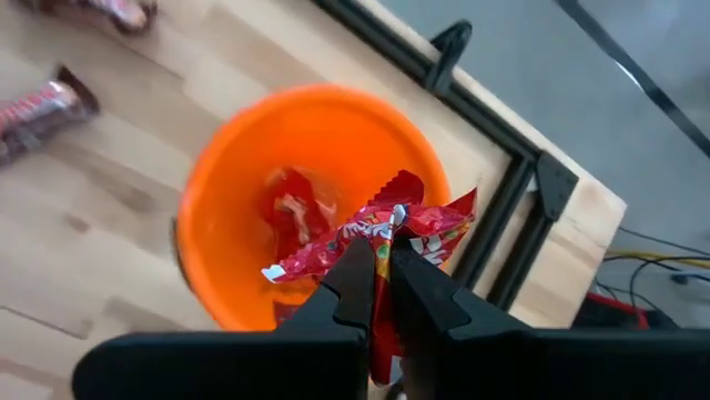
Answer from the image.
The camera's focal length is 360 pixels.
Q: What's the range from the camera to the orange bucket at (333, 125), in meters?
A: Somewhere near 0.255 m.
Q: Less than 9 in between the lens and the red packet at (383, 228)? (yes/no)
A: yes
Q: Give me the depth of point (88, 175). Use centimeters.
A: The camera is 29.6 cm from point (88, 175).
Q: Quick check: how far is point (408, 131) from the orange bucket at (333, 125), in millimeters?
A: Roughly 58 mm.
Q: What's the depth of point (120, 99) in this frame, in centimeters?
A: The depth is 30.0 cm.
